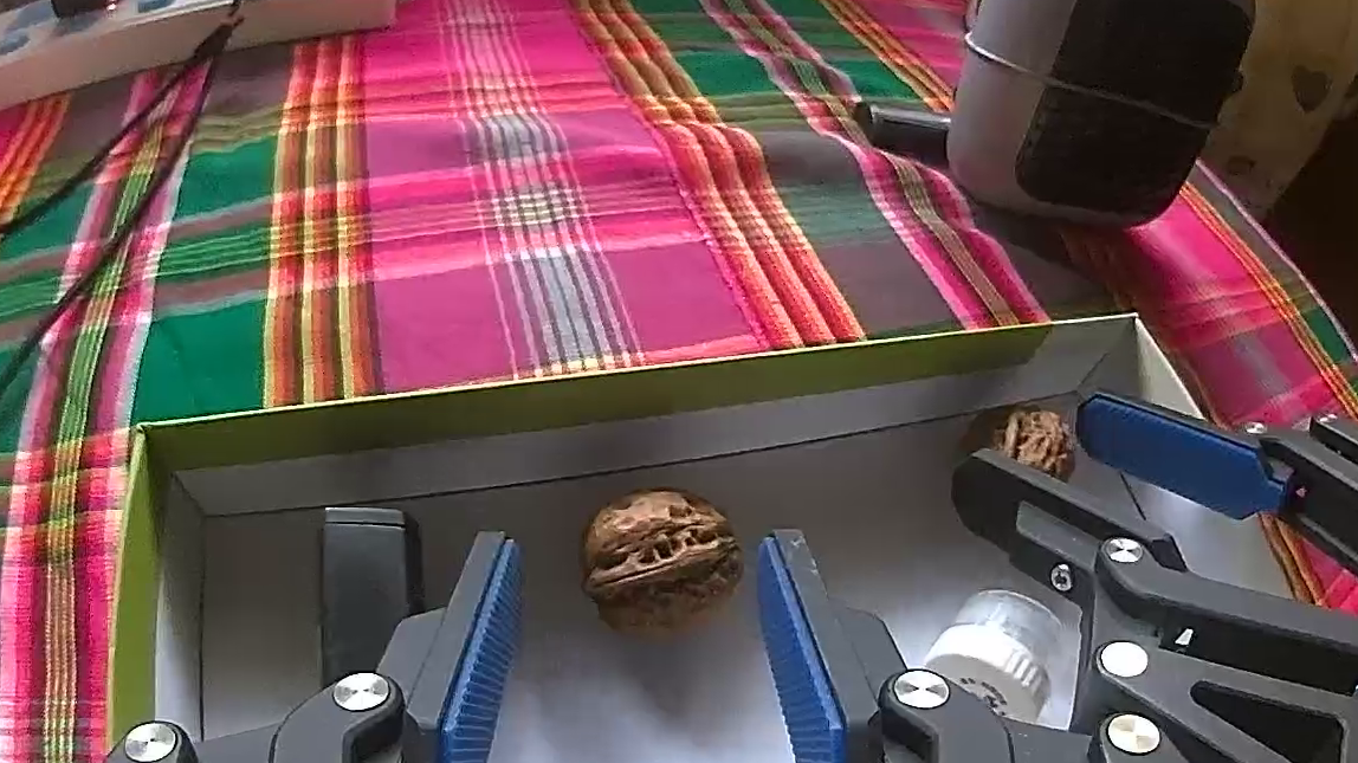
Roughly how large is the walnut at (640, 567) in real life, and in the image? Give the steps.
Real size ≈ 2.9 cm
Opposite edges: (588, 594), (728, 525)
Size in the image = √((728 - 588)² + (594 - 525)²) = 156 px
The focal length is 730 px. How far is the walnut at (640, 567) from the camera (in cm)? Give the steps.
Distance = focal length × real size / size in the image = 730 × 2.9 / 156 = 13.6 cm
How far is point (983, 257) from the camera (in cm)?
23.1
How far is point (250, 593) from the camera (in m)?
0.129
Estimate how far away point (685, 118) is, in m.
0.257
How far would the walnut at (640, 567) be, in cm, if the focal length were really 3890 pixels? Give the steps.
Distance = focal length × real size / size in the image = 3890 × 2.9 / 156 = 72.3 cm
